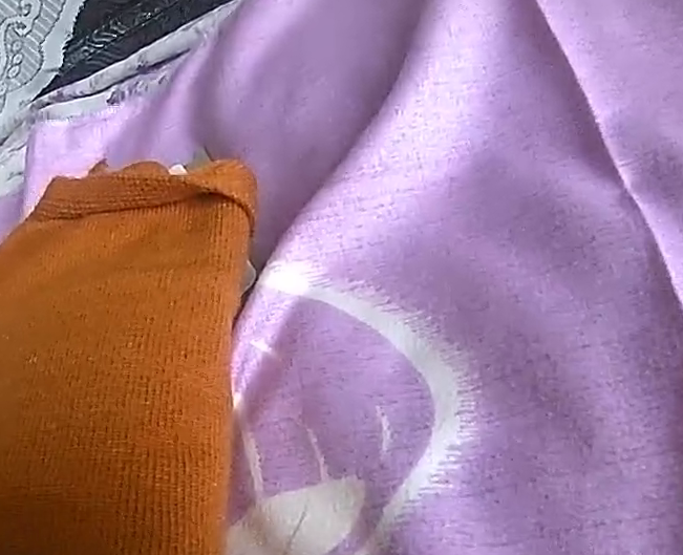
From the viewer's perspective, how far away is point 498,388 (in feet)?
0.420

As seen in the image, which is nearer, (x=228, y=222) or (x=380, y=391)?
(x=380, y=391)

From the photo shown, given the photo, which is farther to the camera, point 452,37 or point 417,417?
point 452,37

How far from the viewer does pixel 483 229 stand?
6.09 inches

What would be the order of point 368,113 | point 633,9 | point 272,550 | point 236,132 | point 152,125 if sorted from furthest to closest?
point 152,125, point 236,132, point 368,113, point 633,9, point 272,550

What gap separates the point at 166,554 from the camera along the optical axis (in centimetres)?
11.4

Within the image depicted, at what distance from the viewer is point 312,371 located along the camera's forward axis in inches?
5.98

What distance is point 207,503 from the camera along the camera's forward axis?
12.5 centimetres

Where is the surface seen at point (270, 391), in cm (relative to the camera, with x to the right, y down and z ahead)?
(-1.7, 2.8, 15.4)

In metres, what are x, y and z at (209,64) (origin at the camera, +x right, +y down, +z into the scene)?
(-0.048, -0.088, 0.251)

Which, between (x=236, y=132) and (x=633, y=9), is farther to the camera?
(x=236, y=132)

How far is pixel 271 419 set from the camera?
149mm

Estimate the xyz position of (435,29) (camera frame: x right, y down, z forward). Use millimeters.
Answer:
(31, -72, 179)

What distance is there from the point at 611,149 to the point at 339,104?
0.281 feet

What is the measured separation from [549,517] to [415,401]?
0.040 meters

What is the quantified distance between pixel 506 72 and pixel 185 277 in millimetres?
104

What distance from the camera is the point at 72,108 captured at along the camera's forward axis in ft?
1.203

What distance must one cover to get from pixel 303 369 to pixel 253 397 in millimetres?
15

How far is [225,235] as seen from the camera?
17.0 centimetres

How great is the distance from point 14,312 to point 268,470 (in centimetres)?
8.7

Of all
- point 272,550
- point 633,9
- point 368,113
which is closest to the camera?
point 272,550

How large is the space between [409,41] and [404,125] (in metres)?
0.040

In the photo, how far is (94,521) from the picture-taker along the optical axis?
11.5 centimetres
